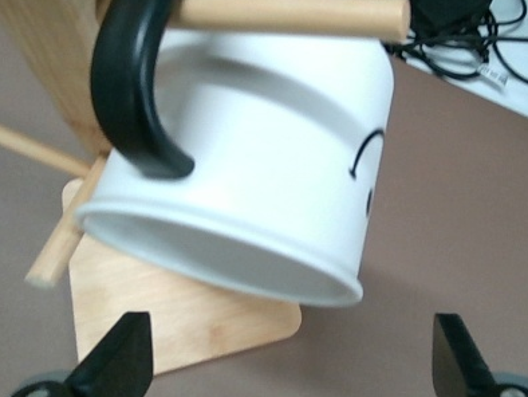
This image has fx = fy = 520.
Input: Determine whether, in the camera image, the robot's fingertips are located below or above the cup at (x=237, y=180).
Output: below
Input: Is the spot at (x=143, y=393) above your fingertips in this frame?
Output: no
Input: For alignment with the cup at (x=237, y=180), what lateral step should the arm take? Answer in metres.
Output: 0.013 to the left
